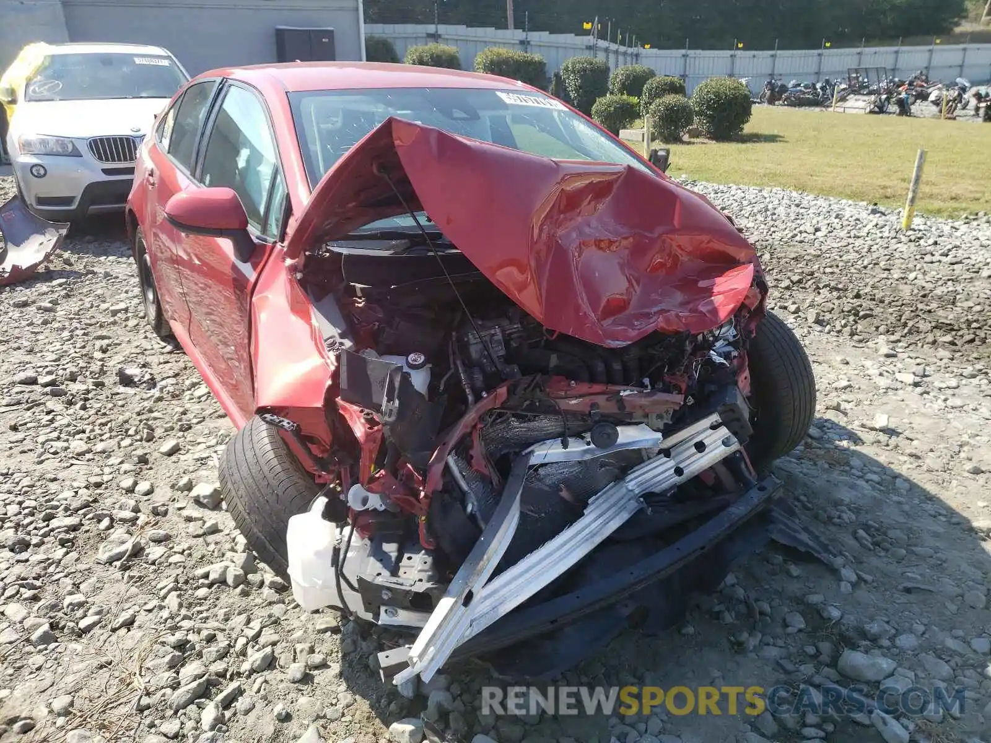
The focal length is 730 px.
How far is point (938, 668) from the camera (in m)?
2.39
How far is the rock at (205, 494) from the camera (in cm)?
332.2
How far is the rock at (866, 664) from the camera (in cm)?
237.3
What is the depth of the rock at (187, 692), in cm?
234.4
